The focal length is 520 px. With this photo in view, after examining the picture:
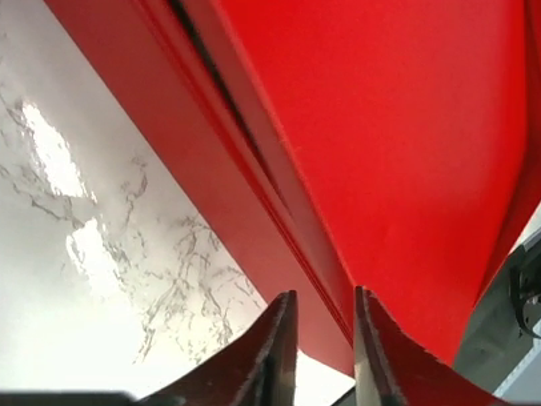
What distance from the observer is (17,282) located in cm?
18.7

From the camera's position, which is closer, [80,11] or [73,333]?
[80,11]

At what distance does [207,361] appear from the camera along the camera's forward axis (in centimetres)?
9.6

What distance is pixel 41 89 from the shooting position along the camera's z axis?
185 mm

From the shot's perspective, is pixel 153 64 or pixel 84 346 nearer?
pixel 153 64

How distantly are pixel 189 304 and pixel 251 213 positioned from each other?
0.067 meters

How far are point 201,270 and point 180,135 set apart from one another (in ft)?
0.241

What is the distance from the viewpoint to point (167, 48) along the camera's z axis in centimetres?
14.5

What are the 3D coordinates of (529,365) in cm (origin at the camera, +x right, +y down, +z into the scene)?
(24.9, 15.6, 46.9)

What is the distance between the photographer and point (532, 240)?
0.437m

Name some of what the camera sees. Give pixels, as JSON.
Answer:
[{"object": "box", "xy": [403, 117]}]

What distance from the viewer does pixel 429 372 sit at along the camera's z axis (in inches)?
3.44

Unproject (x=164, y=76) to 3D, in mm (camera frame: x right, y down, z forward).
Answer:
(-30, -36, 156)

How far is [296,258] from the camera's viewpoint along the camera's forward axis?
186 mm

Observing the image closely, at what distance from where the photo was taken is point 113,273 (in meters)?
0.208

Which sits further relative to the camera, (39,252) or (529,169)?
(529,169)

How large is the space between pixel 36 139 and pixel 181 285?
8.1 centimetres

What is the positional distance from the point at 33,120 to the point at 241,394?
0.141m
